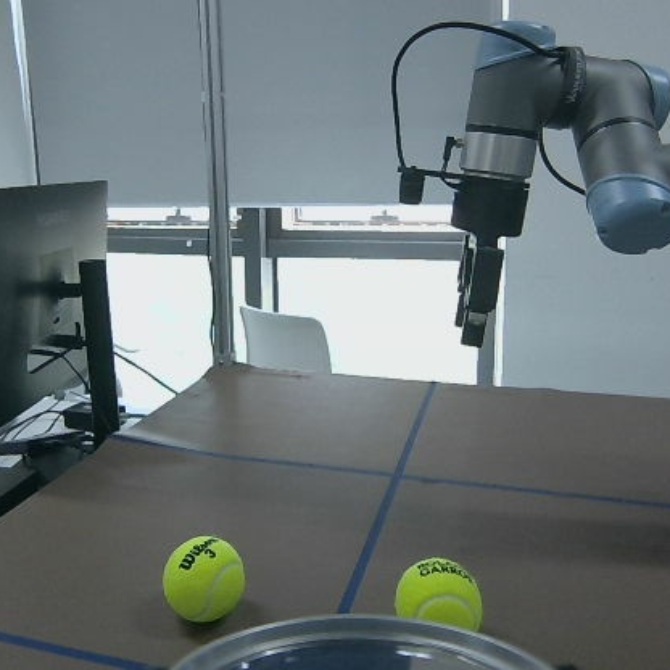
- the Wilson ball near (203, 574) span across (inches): 2.6
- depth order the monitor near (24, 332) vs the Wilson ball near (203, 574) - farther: monitor
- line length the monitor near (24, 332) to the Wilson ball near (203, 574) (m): 0.547
